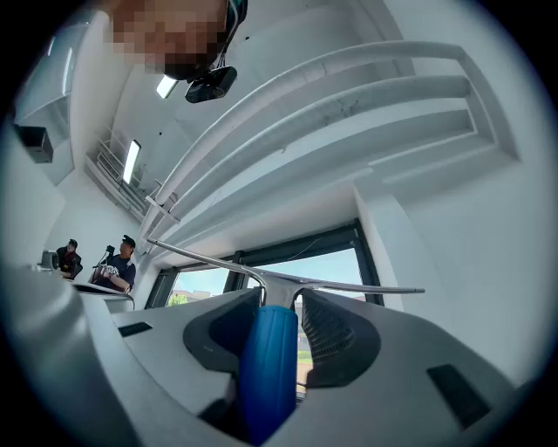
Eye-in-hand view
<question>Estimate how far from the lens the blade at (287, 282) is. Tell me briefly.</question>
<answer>About 116 mm.</answer>
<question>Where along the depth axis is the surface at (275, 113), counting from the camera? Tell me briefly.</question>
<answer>The depth is 531 mm.</answer>
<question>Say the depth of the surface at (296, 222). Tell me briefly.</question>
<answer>Roughly 720 mm from the viewpoint.</answer>
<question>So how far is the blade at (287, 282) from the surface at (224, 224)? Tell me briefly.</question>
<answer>Best guess: 838 mm.</answer>
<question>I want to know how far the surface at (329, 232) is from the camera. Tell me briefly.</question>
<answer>It's about 733 mm away.</answer>
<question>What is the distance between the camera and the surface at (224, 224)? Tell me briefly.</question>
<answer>That's 853 mm.</answer>
